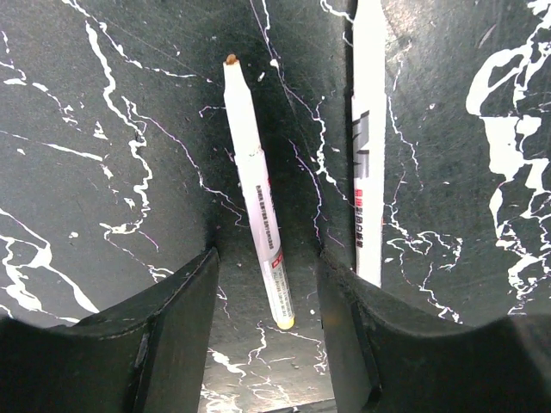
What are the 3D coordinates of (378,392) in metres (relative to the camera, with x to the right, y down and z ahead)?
(0.021, 0.036, 0.066)

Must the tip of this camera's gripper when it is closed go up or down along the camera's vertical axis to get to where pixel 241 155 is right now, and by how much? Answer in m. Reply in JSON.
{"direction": "up", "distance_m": 0.036}

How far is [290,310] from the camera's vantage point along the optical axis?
16.2 cm

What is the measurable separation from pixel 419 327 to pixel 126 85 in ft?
0.328

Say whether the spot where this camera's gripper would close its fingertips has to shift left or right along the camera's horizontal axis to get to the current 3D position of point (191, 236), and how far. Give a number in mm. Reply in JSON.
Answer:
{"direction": "left", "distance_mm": 31}

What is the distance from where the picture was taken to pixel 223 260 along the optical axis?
5.92 inches

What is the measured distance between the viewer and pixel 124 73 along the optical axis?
0.324 ft

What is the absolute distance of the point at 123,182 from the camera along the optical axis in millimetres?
123

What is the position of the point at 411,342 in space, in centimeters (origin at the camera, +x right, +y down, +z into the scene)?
(2.0, 1.9, 4.6)

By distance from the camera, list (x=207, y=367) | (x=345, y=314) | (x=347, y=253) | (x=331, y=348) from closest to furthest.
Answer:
1. (x=345, y=314)
2. (x=331, y=348)
3. (x=347, y=253)
4. (x=207, y=367)

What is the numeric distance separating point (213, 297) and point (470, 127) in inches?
4.42

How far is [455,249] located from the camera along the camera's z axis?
0.493 ft

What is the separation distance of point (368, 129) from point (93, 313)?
160mm

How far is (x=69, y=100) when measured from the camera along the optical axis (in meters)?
0.103

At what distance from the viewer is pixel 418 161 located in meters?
0.121

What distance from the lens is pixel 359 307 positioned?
0.081m

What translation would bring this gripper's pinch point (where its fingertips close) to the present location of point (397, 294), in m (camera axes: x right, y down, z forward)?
(0.066, 0.024, 0.020)

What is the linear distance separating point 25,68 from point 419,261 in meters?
0.164

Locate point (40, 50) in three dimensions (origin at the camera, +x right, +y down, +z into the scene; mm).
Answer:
(-64, -45, 94)

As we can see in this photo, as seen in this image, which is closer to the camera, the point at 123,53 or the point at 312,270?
the point at 123,53

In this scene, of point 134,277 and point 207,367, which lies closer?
point 134,277

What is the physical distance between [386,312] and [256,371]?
16.7cm

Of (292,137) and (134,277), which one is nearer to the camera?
(292,137)

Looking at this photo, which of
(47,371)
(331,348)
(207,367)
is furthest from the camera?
(207,367)

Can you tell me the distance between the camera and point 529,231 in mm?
144

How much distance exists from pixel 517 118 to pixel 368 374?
0.100 m

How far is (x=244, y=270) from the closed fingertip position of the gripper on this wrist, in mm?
15
